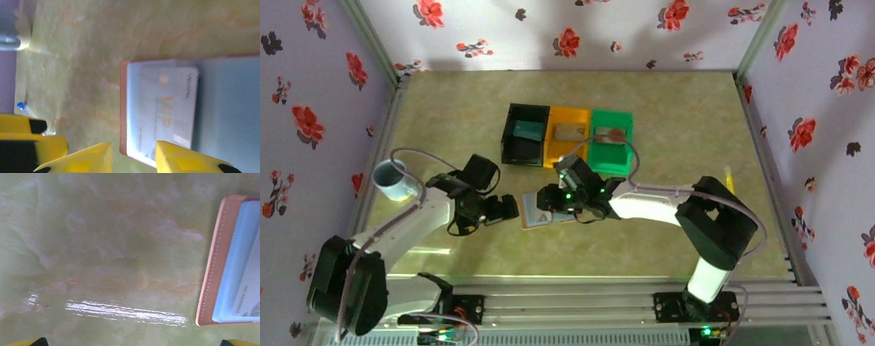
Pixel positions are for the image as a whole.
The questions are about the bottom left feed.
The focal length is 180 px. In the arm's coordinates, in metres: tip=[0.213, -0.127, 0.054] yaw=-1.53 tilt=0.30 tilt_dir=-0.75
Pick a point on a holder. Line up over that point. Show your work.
Holder: pixel (209, 272)
Where the gripper would land: (121, 302)
Error right in the image ≈ 0.070 m
Error up in the image ≈ 0.022 m
Image right, in the arm's axes = (cos(yaw), sin(yaw)) = (cos(-1.53), sin(-1.53)) = (0.041, -0.999)
Image up, in the arm's axes = (-sin(yaw), cos(yaw)) = (0.999, 0.041)
Move = error right * image right + error up * image up = 0.070 * (0.041, -0.999) + 0.022 * (0.999, 0.041) = (0.025, -0.069) m
Target = tip + move = (0.213, -0.127) + (0.025, -0.069) = (0.238, -0.196) m
Length of the move = sqrt(0.025^2 + (-0.069)^2) = 0.073 m
Lined up already (within 0.02 m)? 0.073 >= 0.02, so no
